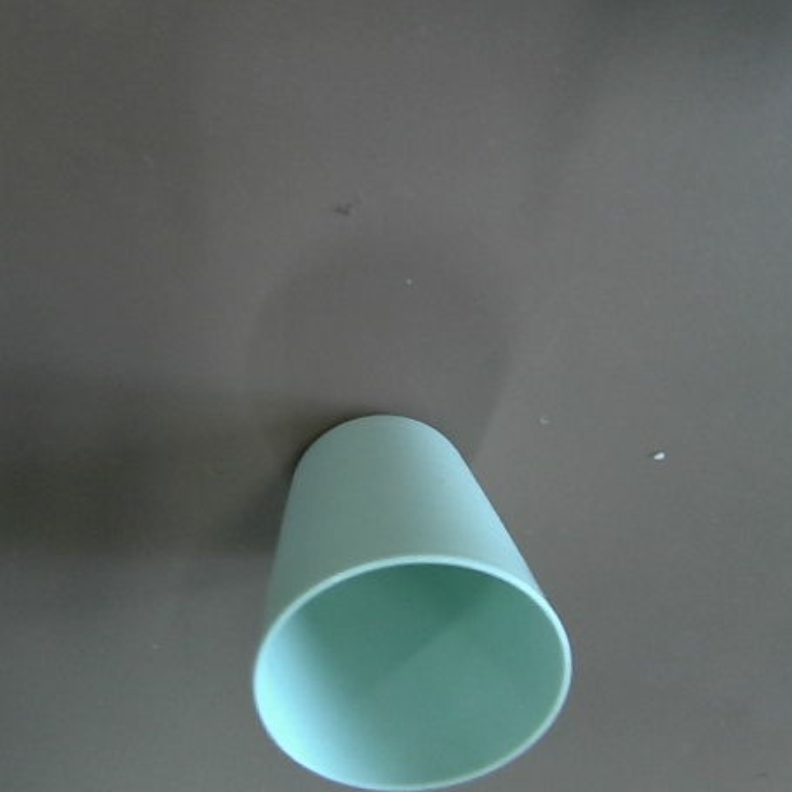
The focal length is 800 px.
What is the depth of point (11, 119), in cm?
20.4
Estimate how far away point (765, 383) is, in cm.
25.9
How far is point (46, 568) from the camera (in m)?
0.269
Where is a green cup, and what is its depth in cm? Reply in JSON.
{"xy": [406, 653], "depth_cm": 23.5}
